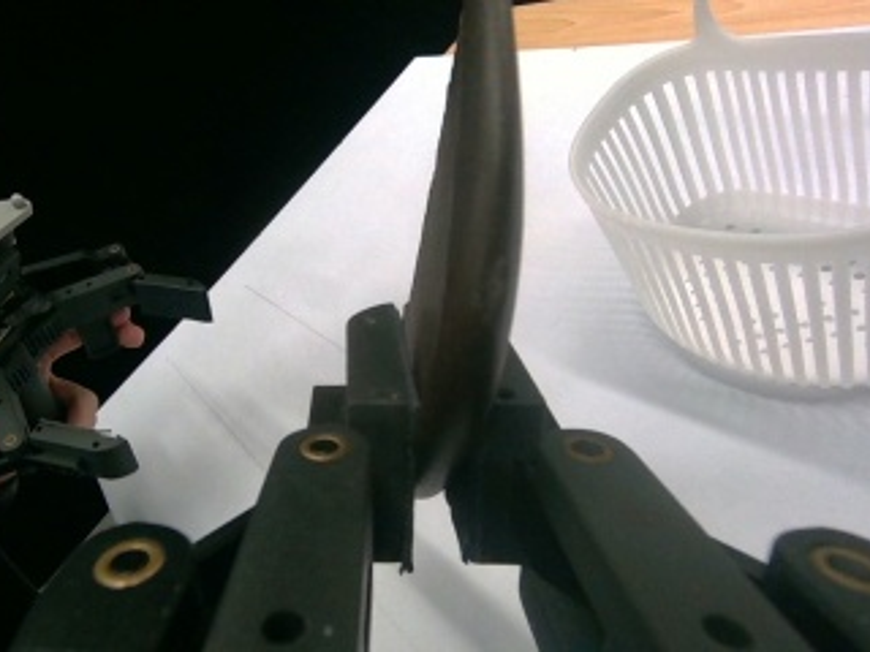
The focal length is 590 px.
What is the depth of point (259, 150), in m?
1.204
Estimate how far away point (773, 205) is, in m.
0.271
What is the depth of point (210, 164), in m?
1.155
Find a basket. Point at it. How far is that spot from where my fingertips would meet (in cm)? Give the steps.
Where the fingertips would meet: pixel (409, 359), depth ~ 11.2 cm
Basket: pixel (754, 167), depth ~ 26.3 cm
Ahead = object depth - fingertip depth = 26.3 - 11.2 = 15.1 cm
Right of the fingertips ~ 16.7 cm
Down from the fingertips ~ -7.8 cm
Distance = sqrt(ahead**2 + right**2 + down**2) = sqrt(15.1**2 + 16.7**2 + (-7.8)**2) = 23.8 cm
